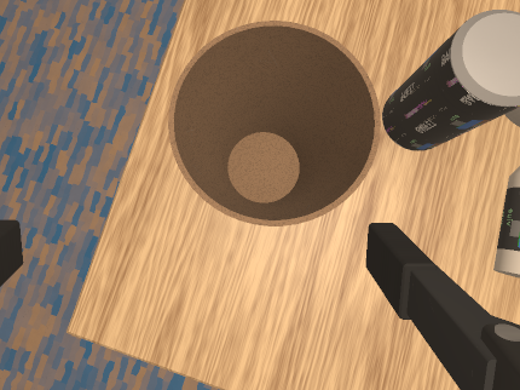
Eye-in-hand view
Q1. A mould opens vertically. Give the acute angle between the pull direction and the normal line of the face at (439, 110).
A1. 90 deg

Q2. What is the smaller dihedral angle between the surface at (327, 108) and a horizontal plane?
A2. 83 deg

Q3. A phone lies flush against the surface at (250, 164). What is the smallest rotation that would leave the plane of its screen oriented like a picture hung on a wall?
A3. 90 deg

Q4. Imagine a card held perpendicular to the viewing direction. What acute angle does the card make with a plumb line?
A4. 85 deg

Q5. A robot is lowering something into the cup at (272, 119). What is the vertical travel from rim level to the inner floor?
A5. 15 cm

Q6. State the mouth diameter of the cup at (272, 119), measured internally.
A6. 9 cm

